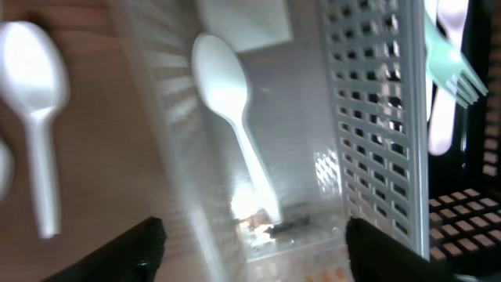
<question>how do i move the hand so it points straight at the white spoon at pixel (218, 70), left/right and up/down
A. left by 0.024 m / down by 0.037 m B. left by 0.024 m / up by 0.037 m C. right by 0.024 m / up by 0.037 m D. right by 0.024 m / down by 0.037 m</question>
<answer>B</answer>
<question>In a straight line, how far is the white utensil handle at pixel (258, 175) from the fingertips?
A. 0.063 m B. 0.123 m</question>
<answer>B</answer>
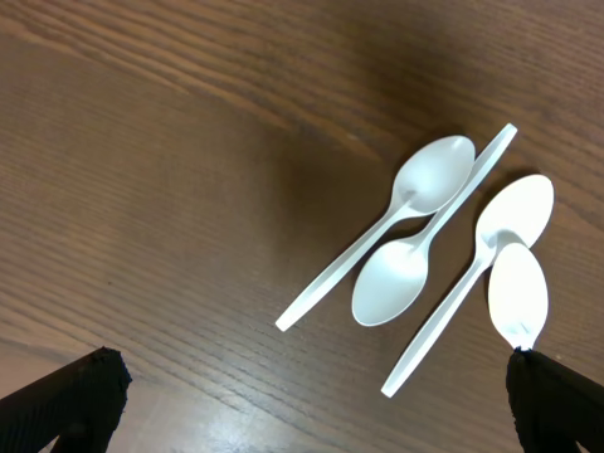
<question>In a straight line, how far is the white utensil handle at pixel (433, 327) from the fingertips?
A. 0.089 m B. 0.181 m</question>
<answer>B</answer>
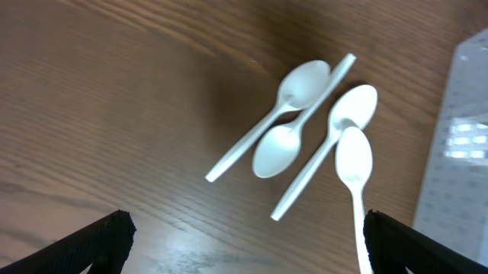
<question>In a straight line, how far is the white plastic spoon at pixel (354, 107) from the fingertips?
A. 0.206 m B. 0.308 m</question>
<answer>A</answer>
